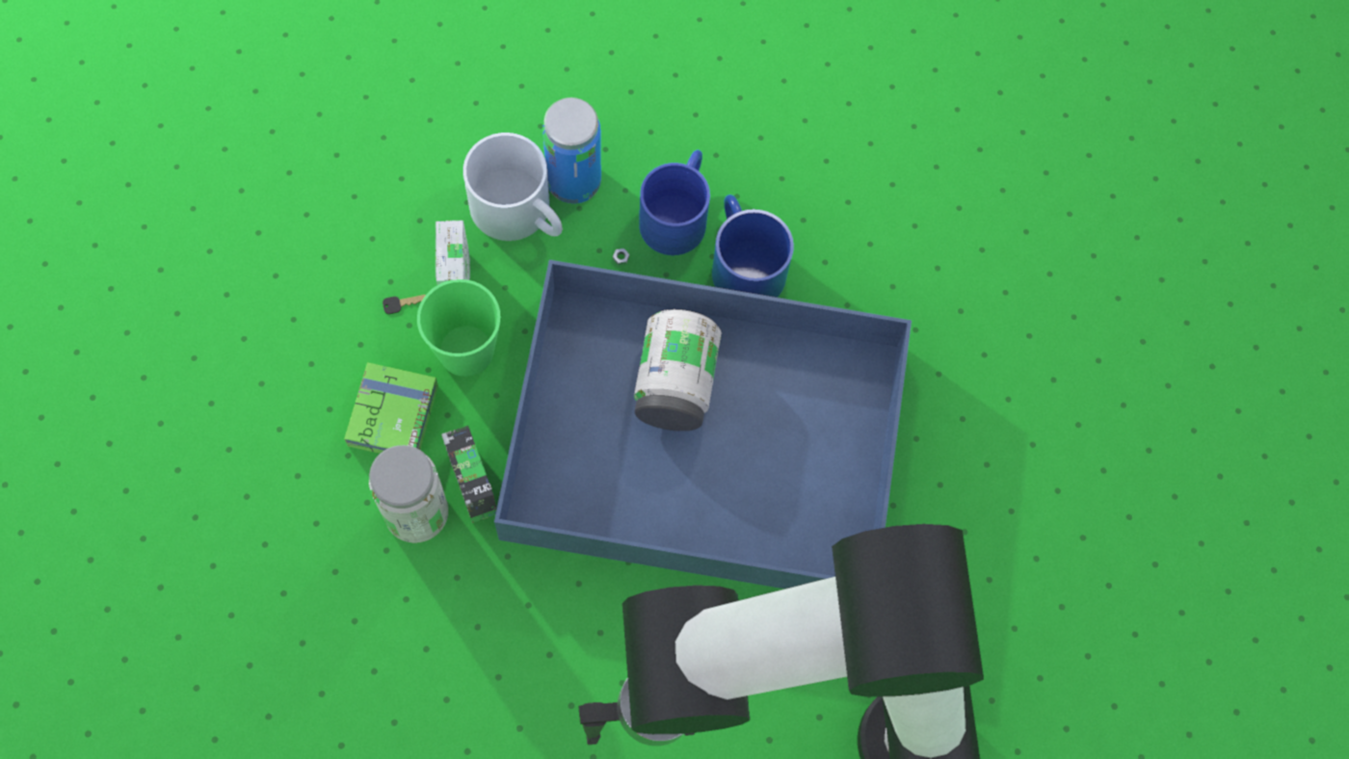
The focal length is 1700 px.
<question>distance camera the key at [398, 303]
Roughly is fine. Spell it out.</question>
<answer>one hundred ninety-one centimetres</answer>
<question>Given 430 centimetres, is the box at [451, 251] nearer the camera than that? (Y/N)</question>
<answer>Y</answer>
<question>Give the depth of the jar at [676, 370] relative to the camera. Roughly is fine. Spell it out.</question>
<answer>one hundred eighty-one centimetres</answer>
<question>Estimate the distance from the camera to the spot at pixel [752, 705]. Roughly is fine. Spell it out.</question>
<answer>one hundred seventy-eight centimetres</answer>
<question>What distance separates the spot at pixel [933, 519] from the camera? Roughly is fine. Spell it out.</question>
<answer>one hundred eighty-five centimetres</answer>
